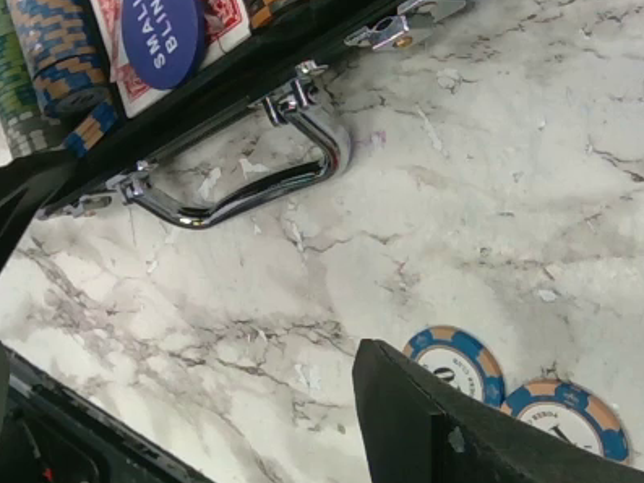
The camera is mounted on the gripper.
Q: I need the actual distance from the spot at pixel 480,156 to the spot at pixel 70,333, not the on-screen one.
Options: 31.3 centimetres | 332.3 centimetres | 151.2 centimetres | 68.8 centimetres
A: 31.3 centimetres
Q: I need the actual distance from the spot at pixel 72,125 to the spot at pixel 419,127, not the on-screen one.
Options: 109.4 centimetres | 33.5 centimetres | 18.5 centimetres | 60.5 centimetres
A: 18.5 centimetres
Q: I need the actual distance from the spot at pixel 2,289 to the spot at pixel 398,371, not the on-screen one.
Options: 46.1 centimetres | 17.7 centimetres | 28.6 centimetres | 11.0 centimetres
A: 46.1 centimetres
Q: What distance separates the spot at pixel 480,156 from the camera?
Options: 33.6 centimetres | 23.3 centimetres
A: 23.3 centimetres
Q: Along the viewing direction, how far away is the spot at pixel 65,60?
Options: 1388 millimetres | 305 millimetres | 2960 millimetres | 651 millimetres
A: 305 millimetres
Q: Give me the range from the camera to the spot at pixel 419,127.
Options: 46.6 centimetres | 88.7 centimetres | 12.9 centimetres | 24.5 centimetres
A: 24.5 centimetres
